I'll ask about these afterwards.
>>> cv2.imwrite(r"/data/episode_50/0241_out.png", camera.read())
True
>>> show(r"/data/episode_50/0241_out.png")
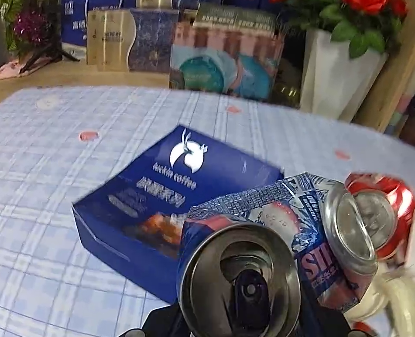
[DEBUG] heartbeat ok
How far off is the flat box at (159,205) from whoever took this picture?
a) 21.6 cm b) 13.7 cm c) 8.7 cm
a) 21.6 cm
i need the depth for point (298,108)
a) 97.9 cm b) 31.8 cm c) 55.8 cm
c) 55.8 cm
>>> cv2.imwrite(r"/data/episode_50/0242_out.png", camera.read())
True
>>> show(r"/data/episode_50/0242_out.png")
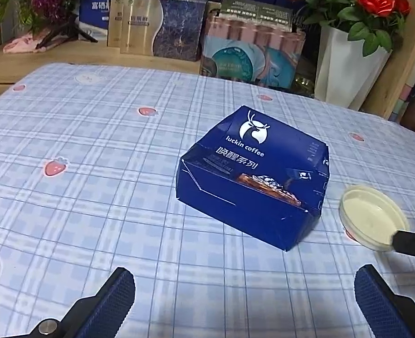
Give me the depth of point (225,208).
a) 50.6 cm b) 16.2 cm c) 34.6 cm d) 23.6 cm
d) 23.6 cm
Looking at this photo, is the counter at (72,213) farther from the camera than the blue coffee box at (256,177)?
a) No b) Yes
a) No
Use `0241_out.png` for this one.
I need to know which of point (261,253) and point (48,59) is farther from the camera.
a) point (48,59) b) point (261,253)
a) point (48,59)
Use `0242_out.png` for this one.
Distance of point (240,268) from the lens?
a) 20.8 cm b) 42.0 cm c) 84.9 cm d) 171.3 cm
a) 20.8 cm
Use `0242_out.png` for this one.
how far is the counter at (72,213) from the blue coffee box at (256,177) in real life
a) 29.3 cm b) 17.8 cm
b) 17.8 cm
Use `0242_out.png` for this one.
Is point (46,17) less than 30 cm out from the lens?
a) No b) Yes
a) No
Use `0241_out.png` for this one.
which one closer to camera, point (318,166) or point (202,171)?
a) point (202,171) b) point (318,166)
a) point (202,171)
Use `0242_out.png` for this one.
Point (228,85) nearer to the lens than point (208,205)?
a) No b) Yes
a) No
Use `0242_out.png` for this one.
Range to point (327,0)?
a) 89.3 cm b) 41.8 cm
b) 41.8 cm
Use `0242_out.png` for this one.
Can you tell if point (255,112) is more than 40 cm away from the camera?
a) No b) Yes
a) No
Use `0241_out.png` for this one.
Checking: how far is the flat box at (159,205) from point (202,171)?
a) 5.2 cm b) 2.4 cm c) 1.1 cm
a) 5.2 cm
